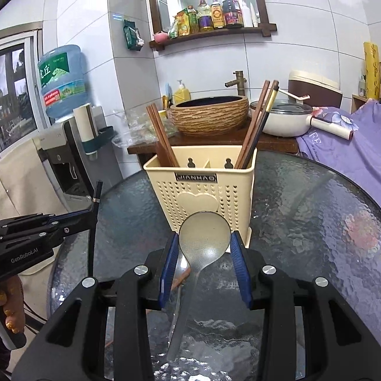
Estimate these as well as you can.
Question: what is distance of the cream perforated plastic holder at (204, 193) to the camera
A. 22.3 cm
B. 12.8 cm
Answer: A. 22.3 cm

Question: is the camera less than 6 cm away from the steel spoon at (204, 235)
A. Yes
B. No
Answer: B. No

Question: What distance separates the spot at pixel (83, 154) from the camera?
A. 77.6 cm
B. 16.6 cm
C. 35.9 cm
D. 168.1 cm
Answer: A. 77.6 cm

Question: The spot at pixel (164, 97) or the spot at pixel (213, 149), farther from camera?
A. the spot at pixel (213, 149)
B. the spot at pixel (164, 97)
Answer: B. the spot at pixel (164, 97)

